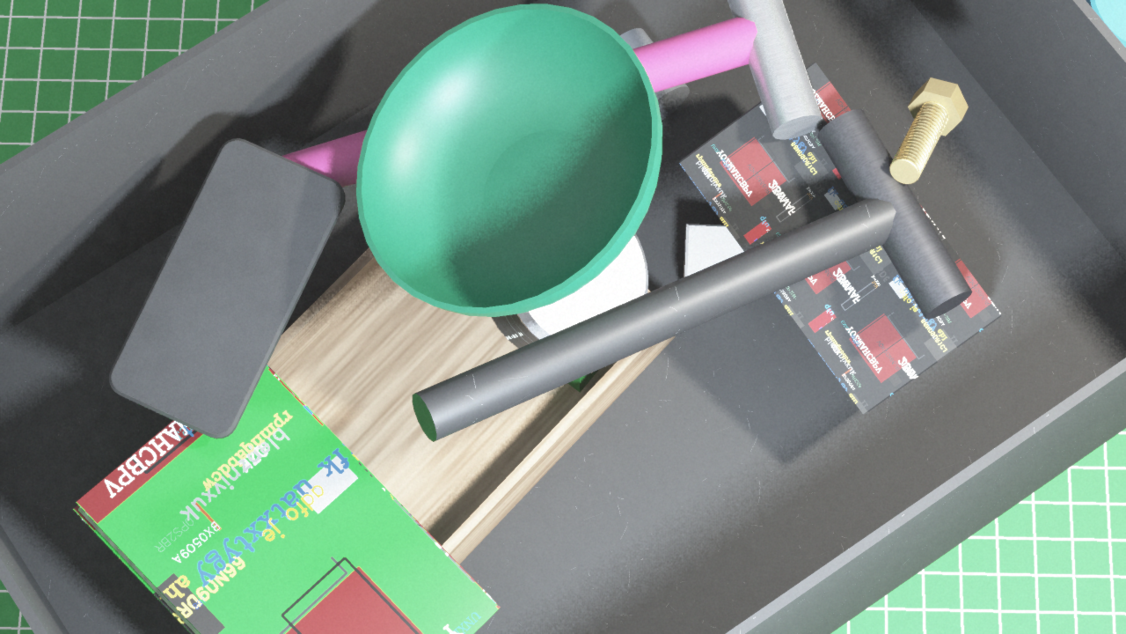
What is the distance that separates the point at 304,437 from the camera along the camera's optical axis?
130.4 cm

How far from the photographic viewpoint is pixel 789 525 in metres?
1.35

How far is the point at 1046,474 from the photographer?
1329 mm

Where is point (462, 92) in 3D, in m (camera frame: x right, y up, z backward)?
(-0.052, 0.115, -1.297)

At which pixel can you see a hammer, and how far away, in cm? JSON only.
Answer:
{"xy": [722, 288], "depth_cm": 122.9}

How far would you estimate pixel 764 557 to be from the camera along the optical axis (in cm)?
134.5

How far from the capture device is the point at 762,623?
1168 mm

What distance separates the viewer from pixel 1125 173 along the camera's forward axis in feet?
4.37

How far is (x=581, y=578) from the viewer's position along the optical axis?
1.34 m

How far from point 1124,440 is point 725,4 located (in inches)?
13.25

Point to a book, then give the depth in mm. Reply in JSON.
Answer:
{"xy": [277, 533], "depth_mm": 1280}

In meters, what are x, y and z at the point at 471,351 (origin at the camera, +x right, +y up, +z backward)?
(-0.050, -0.019, -1.383)

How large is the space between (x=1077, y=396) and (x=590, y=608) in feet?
0.96

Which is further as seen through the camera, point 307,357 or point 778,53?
point 307,357

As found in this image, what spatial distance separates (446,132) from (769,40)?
0.17 meters

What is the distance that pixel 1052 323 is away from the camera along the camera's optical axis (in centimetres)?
138.7

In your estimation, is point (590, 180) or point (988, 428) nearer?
point (590, 180)

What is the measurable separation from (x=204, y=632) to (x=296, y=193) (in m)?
0.23
